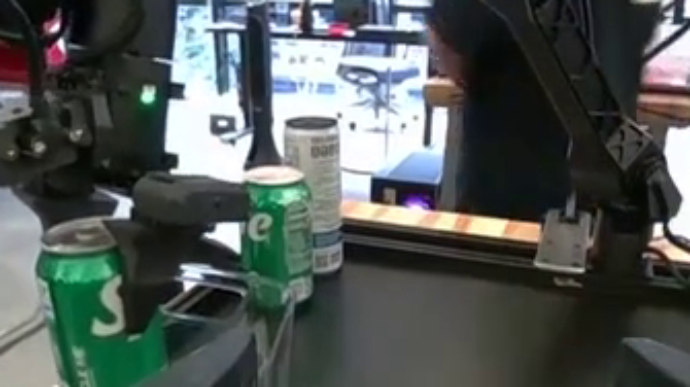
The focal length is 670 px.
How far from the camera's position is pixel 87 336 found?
38.6 cm

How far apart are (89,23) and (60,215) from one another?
0.115 metres

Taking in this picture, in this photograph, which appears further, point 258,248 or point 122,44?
point 258,248

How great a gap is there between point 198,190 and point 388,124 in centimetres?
360.6

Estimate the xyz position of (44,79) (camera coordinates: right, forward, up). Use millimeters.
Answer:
(-155, 360, 58)

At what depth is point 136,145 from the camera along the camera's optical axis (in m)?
0.380

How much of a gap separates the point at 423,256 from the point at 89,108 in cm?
45.0

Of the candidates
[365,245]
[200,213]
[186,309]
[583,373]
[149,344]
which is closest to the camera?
[200,213]

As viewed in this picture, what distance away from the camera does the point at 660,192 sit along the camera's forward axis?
2.015 feet

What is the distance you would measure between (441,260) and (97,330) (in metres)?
0.421

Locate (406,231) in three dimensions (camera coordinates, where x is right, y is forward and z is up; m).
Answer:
(0.072, 0.773, -0.045)

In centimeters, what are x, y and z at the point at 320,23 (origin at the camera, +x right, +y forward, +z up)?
(-13.2, 383.5, 93.9)

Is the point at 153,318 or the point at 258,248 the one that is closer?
the point at 153,318

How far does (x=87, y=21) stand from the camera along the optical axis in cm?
37.4

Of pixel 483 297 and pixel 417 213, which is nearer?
pixel 483 297

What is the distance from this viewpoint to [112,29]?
36.9 centimetres

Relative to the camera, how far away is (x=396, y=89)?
12.849ft

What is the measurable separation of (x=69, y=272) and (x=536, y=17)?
1.215 feet

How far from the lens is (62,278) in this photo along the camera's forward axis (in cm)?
37.8

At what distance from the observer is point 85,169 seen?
0.385 metres

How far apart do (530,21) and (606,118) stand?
12.8 cm

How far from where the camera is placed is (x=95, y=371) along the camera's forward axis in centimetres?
39.3

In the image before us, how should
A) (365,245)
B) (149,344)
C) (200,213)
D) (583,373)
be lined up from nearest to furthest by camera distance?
(200,213) → (149,344) → (583,373) → (365,245)
